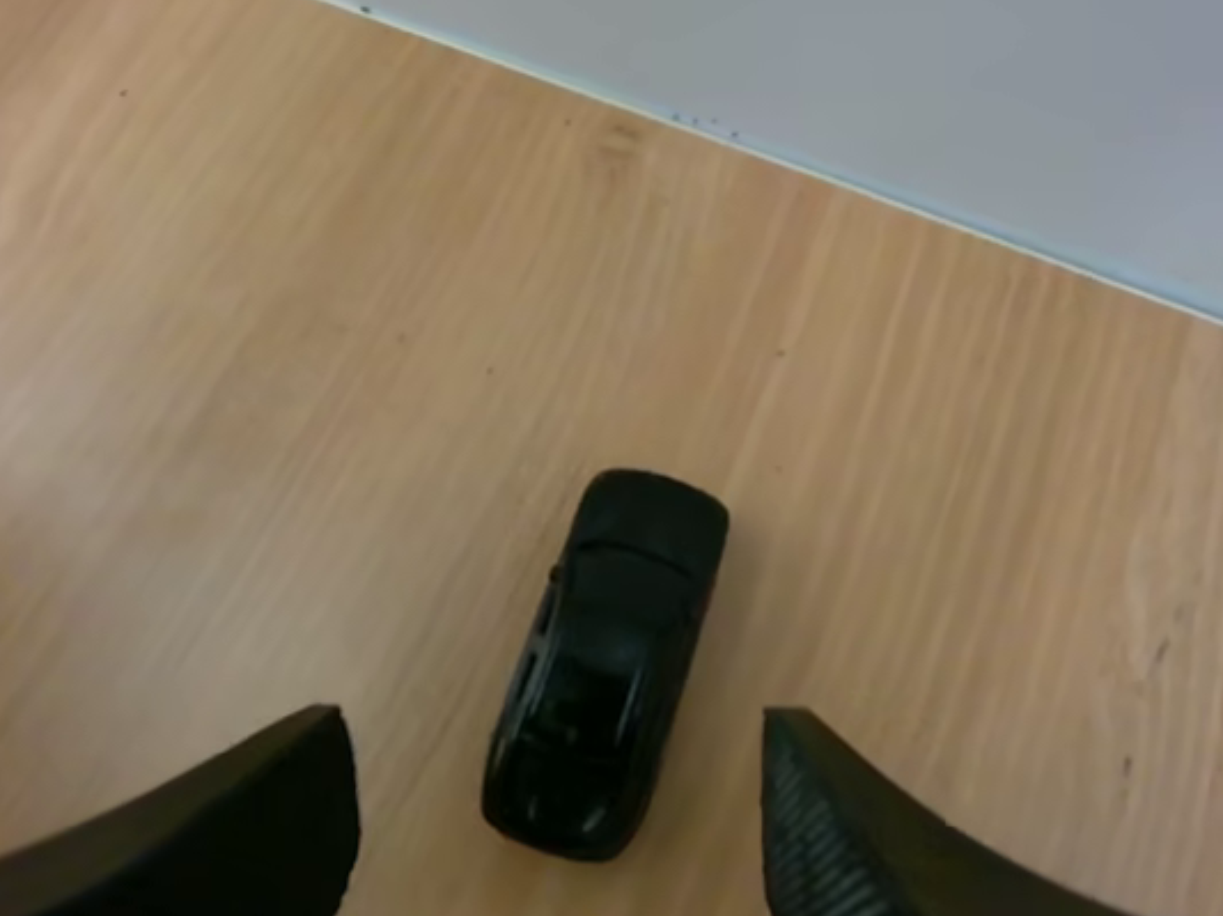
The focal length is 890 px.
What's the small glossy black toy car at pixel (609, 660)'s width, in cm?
~2.7 centimeters

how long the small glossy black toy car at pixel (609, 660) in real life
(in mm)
~66 millimeters

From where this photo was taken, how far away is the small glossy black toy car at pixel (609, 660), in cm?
~14.5 centimeters

